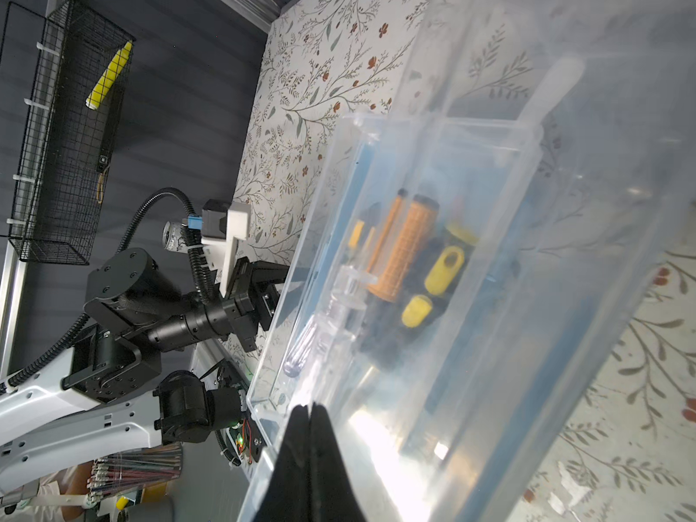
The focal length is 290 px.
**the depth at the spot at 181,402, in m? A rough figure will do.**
0.43m.

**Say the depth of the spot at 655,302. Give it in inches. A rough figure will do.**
8in.

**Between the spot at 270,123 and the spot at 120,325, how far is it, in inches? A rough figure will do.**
19in.

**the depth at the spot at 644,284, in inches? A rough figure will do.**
8in.

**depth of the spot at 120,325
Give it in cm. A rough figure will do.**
27cm.

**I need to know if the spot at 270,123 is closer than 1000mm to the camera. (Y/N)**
Y.

